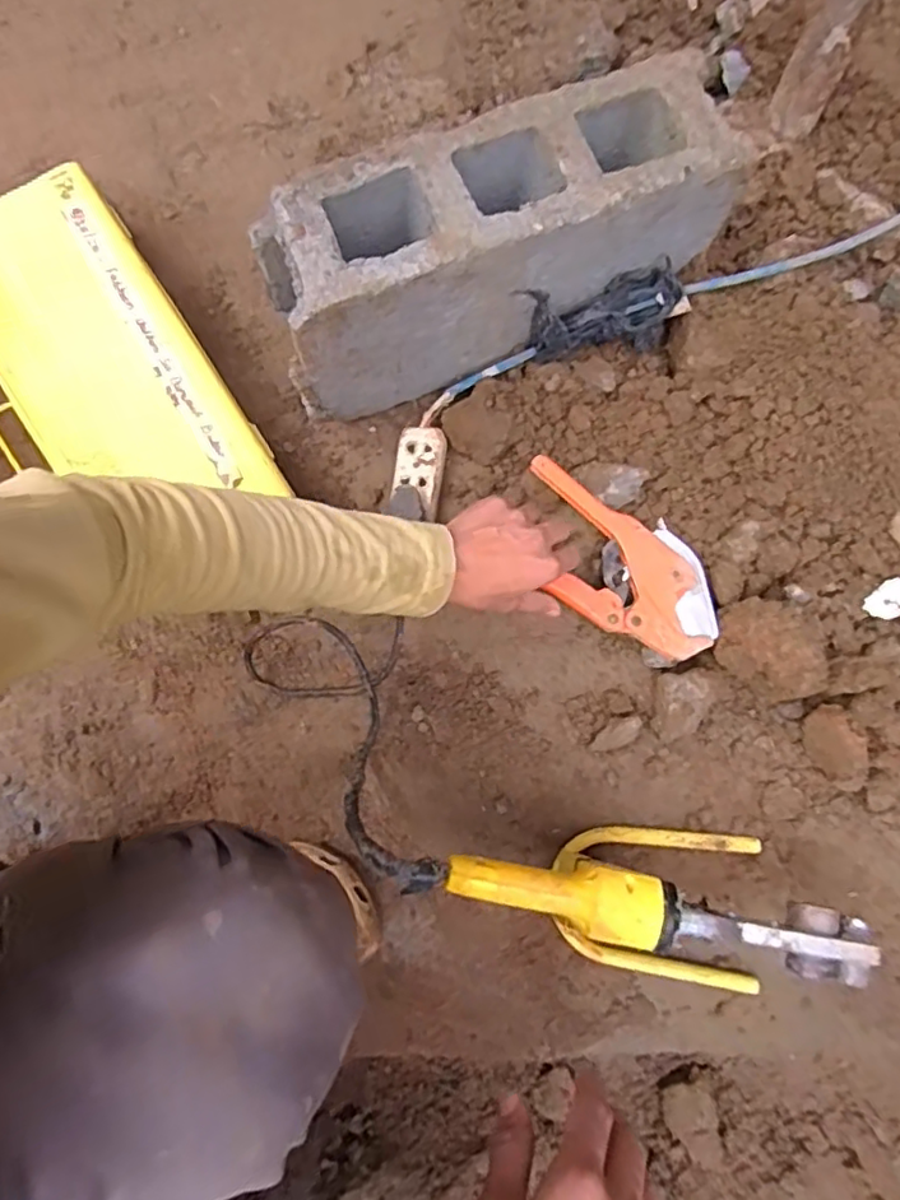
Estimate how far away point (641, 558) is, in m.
0.63
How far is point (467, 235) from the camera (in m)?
0.58
